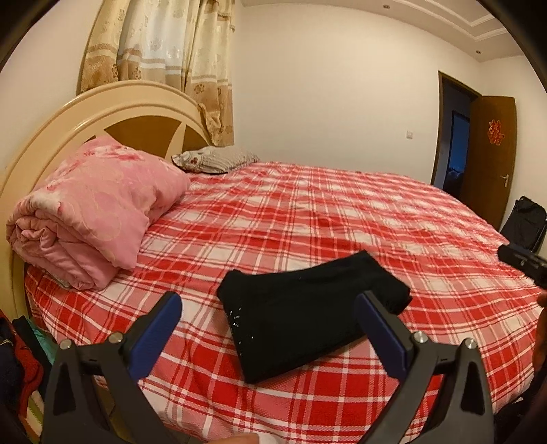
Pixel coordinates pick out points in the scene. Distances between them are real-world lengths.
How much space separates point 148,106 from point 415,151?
105.11 inches

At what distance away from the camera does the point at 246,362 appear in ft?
0.691

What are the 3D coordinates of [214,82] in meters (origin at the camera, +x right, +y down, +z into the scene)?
(-0.403, -1.163, 1.275)

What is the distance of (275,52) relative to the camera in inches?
66.65

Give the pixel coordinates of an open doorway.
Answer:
[455, 137]

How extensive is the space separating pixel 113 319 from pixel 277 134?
88.62 inches

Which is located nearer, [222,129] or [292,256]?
[292,256]

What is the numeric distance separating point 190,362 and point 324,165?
230.5 centimetres

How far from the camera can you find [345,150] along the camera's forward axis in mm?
2090

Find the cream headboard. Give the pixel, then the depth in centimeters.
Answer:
(113,109), 56.9 centimeters

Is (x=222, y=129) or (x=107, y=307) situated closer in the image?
(x=107, y=307)

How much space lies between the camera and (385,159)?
205.3 cm

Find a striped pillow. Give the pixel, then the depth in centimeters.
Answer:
(215,159), 111.2 centimeters

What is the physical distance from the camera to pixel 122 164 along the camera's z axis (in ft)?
1.294

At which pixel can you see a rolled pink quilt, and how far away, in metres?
[92,212], 0.277 metres

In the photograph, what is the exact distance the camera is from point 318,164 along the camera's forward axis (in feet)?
7.223

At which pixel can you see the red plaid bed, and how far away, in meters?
[342, 219], 0.607 meters

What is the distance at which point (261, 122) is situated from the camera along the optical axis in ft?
6.789

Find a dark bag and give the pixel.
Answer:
(523, 222)

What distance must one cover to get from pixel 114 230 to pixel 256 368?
329 millimetres

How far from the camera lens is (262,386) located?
0.669 feet

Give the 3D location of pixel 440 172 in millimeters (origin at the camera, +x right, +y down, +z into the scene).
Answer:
(3622, -1267, 3105)
